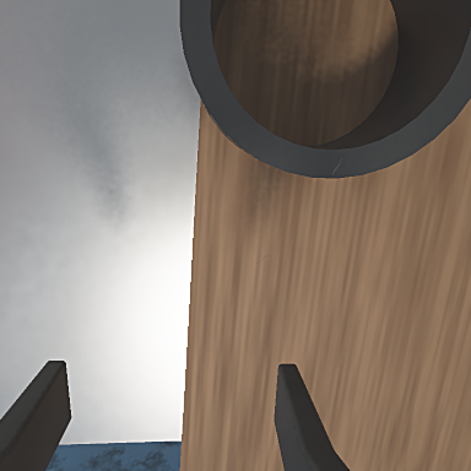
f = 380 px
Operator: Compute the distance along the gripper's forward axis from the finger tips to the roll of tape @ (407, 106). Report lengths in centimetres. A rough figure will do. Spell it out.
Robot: Five centimetres.
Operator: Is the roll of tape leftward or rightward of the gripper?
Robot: Right.
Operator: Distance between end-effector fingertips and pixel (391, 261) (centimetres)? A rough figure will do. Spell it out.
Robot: Twelve centimetres.
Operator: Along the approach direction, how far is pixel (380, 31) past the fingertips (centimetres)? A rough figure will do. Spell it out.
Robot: Eight centimetres.
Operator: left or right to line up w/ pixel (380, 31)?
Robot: Right.
